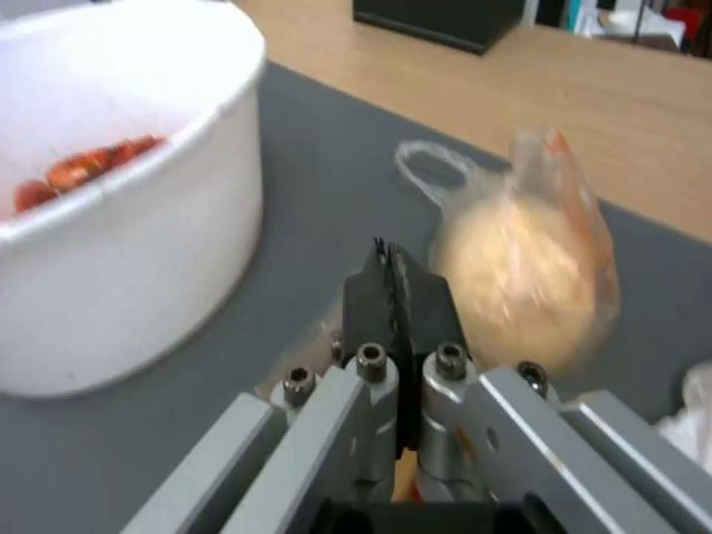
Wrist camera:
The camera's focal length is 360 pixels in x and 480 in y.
How far away does the bagged beige ball @ (526, 275) sit from the point where this was shot? Round it.
Answer:
about 16 cm
Assess if point (456, 56) is at a larger distance from the camera than point (73, 155).
Answer:
yes
What's the distance from my viewpoint to point (537, 473)? Round it.
Answer:
about 7 cm
Compute the depth of point (544, 261) in camera coordinates. Round it.
Answer:
about 16 cm
Tell me: point (167, 205) or point (639, 154), which is nearer the camera?
Answer:
point (167, 205)
Work out how far point (105, 503) is from the camera's viewpoint. Round it.
Answer:
about 16 cm
Point (537, 473) and the bagged beige ball @ (526, 275): distance? Round it.
Answer:
about 11 cm
Straight-line distance, point (105, 503) to point (167, 205)? Round it.
Answer:
about 11 cm
